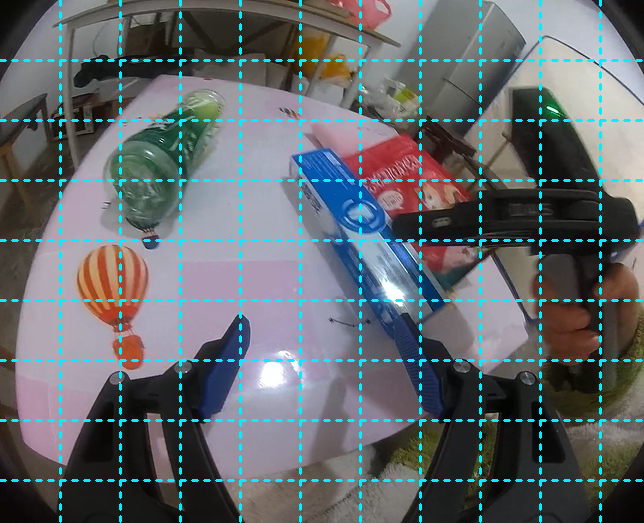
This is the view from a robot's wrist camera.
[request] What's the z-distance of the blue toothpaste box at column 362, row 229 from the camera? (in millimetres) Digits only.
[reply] 201
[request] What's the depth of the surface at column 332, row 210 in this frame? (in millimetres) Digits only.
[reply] 210
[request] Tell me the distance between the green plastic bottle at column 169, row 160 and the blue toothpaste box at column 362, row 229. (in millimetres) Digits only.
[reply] 159
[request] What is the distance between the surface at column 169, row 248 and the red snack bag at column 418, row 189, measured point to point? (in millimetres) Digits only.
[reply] 277
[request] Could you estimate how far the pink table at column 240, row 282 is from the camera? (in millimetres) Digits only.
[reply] 174
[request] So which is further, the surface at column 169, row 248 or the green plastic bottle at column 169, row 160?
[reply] surface at column 169, row 248
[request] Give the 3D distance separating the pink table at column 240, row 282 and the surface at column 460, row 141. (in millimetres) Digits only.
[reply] 1582
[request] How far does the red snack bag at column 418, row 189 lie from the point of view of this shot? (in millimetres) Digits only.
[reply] 284
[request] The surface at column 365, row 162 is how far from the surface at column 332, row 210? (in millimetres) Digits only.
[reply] 139
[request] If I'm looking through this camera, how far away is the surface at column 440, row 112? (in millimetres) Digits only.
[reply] 1541
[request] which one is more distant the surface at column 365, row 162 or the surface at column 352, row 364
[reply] surface at column 365, row 162
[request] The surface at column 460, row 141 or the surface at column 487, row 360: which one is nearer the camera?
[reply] surface at column 487, row 360
